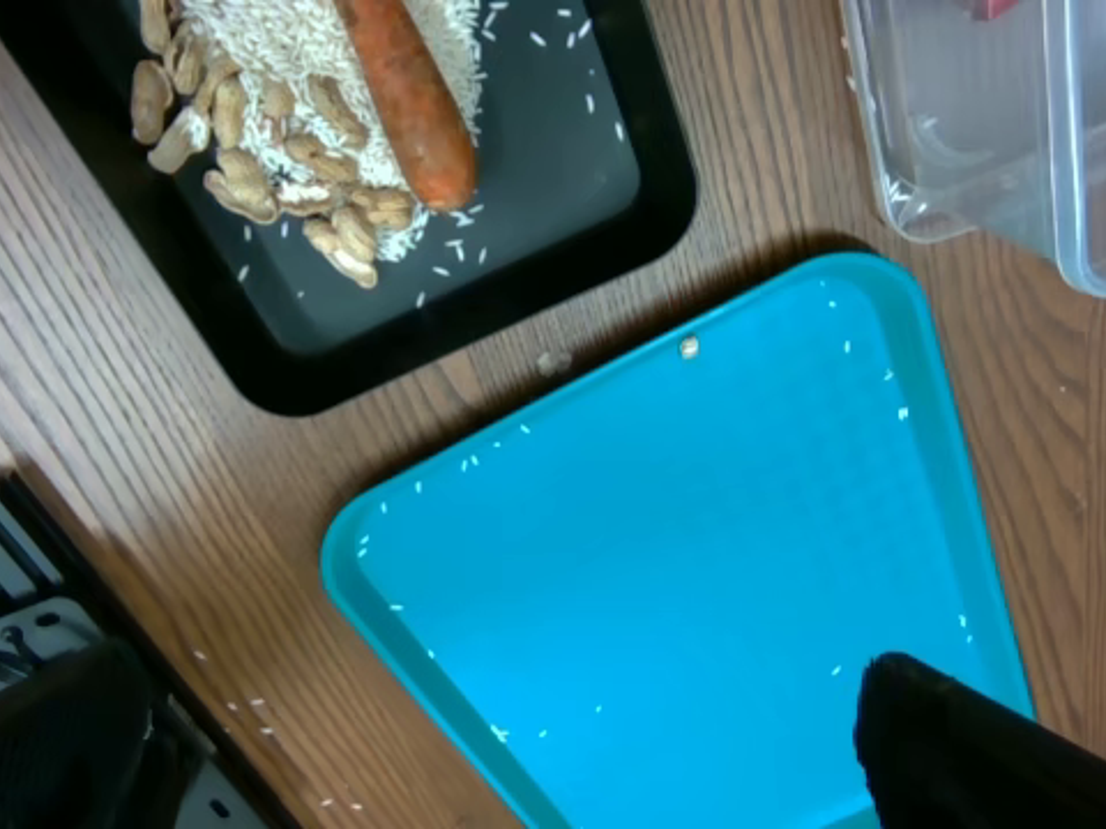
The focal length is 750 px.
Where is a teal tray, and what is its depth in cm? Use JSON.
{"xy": [627, 583], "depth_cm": 39.1}
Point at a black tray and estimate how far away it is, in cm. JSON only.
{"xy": [586, 196], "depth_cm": 30.0}
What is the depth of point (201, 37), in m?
0.25
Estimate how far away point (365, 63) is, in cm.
24.9
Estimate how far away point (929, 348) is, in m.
0.34
